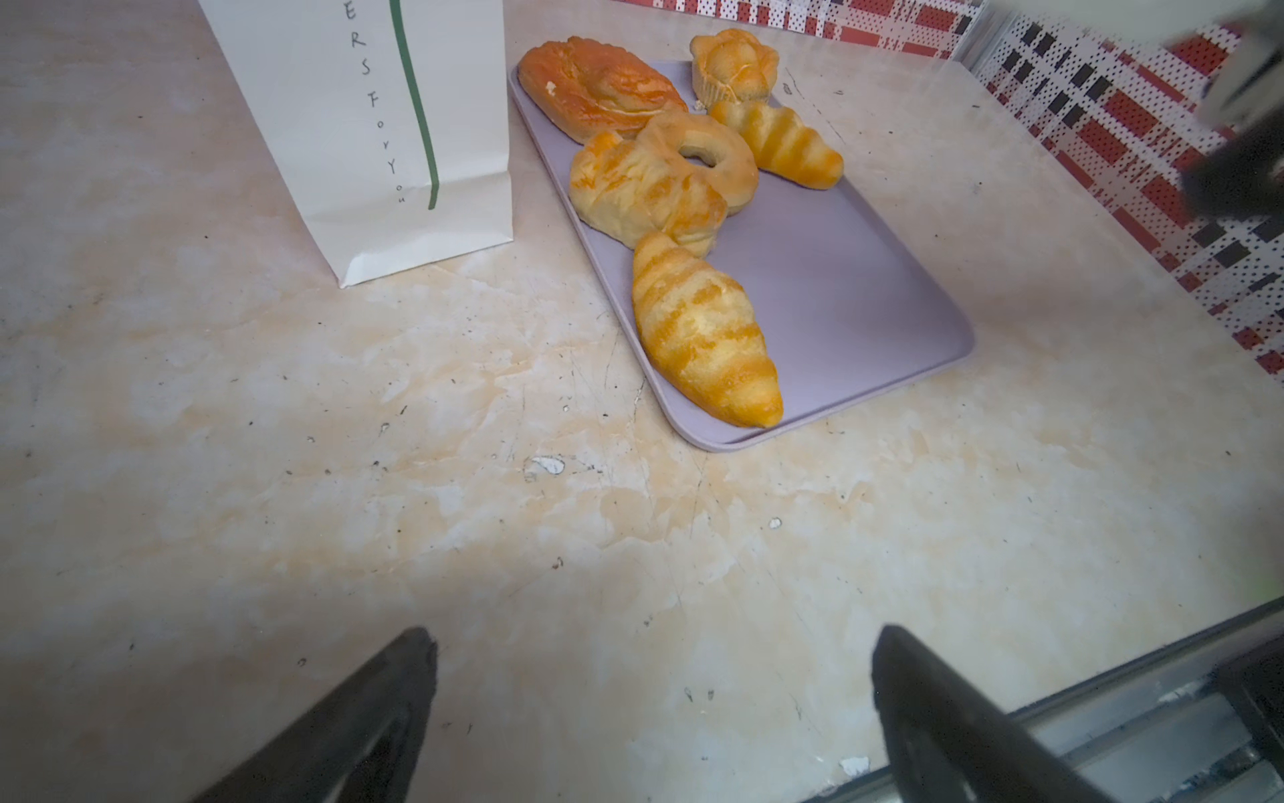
Looking through the camera, the brown loaf at pixel <590, 85> is about 36.1 cm away.
Looking through the camera, the lilac tray is about 34.0 cm away.
Looking through the camera, the croissant at pixel <693, 310> is about 25.1 cm away.
From the image, the width of the croissant at pixel <693, 310> is estimated at 6.4 cm.
The longest measurement of the croissant at pixel <693, 310> is around 12.5 cm.
